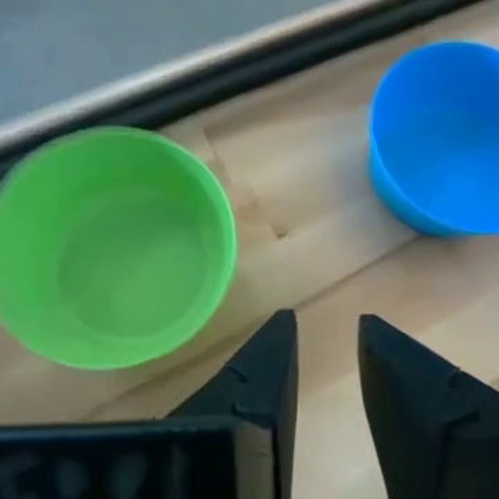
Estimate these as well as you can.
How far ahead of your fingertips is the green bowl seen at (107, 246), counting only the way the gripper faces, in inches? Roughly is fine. 6 in
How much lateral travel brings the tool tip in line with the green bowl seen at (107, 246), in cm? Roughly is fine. 12 cm left
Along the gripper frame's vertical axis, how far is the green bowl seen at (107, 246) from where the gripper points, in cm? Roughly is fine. 3 cm down
